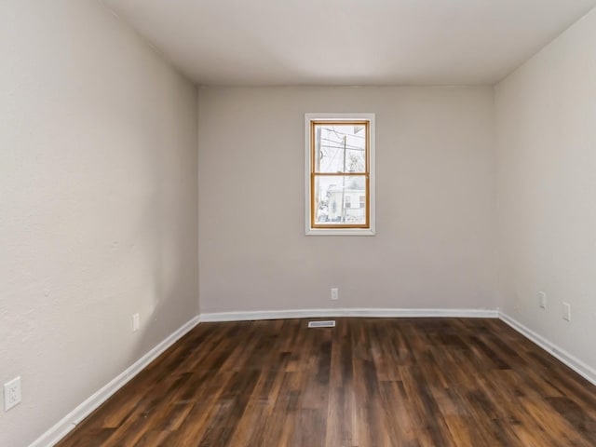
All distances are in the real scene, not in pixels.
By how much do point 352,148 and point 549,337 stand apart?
2.65 metres

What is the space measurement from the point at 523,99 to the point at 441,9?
157 centimetres

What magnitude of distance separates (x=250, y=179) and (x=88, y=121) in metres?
2.08

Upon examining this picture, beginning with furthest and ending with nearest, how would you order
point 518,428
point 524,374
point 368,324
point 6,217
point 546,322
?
1. point 368,324
2. point 546,322
3. point 524,374
4. point 518,428
5. point 6,217

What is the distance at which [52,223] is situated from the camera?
1963 millimetres

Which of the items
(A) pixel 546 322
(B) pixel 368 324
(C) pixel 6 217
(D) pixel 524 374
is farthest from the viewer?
(B) pixel 368 324

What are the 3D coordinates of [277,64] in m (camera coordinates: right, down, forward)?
(-0.20, -1.52, 3.51)

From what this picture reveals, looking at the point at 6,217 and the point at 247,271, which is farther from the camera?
the point at 247,271

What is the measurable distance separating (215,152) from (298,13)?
1.98 m

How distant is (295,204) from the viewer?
13.8ft

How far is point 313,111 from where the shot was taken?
4168 mm

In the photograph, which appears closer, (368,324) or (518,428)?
(518,428)

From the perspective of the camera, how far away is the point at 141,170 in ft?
9.59

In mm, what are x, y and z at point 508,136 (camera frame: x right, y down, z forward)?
(2209, -912, 3844)

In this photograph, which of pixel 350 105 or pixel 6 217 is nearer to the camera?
pixel 6 217

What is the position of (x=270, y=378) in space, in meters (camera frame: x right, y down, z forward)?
(-0.20, 1.14, 2.69)

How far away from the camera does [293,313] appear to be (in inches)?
166

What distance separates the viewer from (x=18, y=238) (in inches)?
68.8

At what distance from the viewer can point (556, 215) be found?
3031mm

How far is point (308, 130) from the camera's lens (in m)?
4.16

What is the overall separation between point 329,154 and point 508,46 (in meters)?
1.96

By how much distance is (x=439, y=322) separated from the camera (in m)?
3.98

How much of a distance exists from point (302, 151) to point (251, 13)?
176 cm
